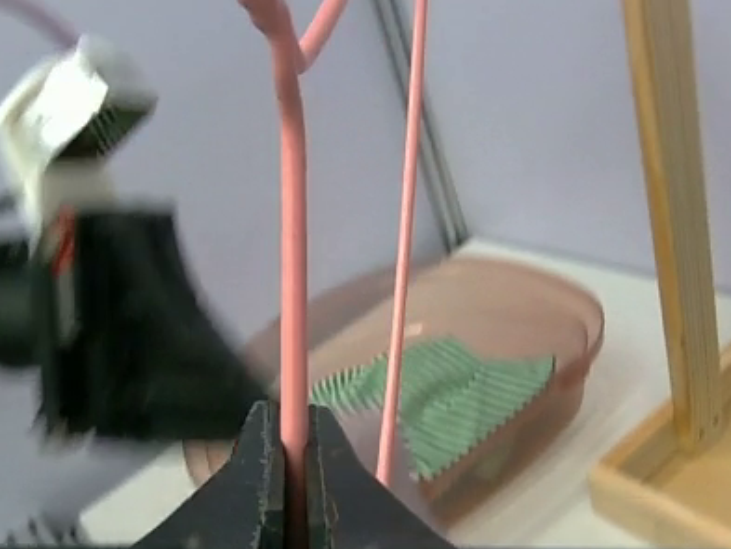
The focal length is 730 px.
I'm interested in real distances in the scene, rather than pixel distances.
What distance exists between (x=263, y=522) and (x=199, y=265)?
87.8 centimetres

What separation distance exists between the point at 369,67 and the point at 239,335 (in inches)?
16.17

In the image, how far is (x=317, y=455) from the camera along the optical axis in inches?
4.36

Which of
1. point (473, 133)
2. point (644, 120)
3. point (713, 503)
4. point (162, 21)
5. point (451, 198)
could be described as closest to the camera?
point (644, 120)

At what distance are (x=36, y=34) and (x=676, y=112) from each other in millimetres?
623

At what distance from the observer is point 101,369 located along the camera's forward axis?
11.37 inches

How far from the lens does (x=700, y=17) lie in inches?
28.21

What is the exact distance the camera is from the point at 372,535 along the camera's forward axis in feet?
0.266

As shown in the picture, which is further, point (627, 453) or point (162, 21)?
point (162, 21)

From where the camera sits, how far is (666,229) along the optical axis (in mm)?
554

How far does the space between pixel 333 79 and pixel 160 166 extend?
271 mm

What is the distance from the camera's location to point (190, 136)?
89.4 cm

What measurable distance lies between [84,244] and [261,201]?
2.290ft

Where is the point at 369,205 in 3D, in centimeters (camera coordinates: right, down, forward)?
(0.3, -10.0, 108.2)

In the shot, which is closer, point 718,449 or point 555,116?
point 718,449

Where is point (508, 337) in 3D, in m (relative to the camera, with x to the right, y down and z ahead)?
(0.162, 0.073, 0.845)

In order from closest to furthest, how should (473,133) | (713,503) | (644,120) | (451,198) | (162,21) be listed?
(644,120), (713,503), (162,21), (473,133), (451,198)

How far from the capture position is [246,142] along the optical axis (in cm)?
94.1

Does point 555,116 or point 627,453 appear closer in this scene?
point 627,453

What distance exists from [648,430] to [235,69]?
623 millimetres

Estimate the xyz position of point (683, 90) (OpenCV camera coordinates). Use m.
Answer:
(0.215, -0.124, 0.521)

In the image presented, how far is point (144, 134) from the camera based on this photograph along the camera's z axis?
0.857m

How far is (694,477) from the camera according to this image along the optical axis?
0.641m
